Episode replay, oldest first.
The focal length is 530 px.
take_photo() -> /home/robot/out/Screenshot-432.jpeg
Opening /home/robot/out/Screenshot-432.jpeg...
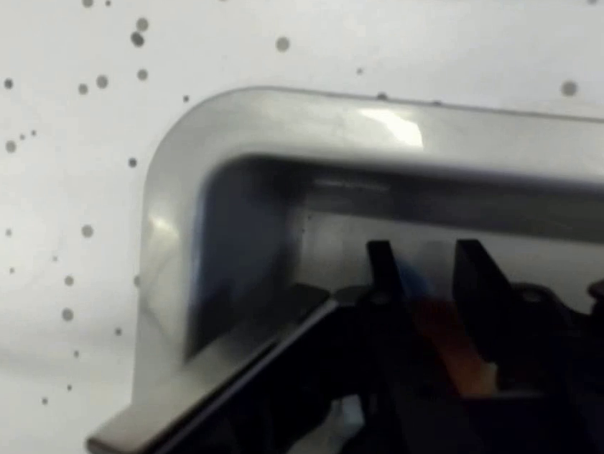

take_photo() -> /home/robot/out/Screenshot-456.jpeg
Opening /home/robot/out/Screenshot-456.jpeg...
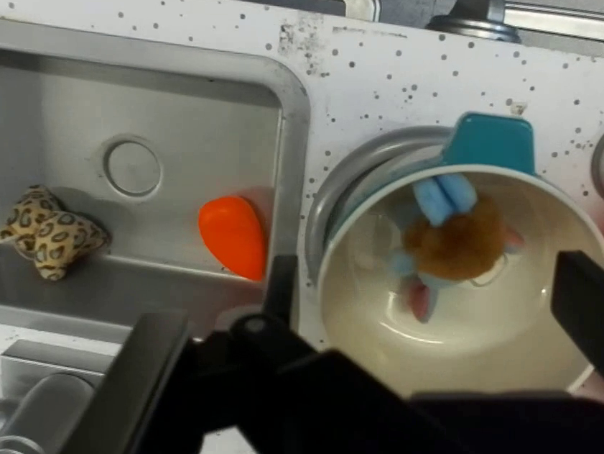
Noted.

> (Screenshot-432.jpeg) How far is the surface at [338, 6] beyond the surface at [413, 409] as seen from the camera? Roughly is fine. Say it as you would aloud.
three centimetres
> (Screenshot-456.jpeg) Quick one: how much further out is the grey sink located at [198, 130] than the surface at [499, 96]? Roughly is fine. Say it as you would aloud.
eleven centimetres
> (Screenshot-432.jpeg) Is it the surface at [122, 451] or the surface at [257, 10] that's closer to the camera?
the surface at [122, 451]
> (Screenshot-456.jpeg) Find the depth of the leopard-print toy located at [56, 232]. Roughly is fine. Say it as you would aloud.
thirty-six centimetres
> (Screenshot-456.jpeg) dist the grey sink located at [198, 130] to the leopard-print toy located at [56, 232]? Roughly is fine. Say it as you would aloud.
eleven centimetres
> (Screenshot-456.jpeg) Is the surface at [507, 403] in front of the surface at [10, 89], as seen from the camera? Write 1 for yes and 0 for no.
1
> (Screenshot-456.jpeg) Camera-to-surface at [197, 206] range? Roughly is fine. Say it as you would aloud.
thirty-eight centimetres
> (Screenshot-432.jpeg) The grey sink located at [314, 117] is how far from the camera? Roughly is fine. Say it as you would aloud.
twelve centimetres
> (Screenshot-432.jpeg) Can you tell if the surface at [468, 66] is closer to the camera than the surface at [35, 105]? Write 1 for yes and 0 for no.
1
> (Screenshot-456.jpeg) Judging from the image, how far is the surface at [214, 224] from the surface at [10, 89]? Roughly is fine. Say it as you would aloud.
seventeen centimetres
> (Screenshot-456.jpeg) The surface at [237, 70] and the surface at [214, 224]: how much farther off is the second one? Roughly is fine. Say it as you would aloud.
eight centimetres
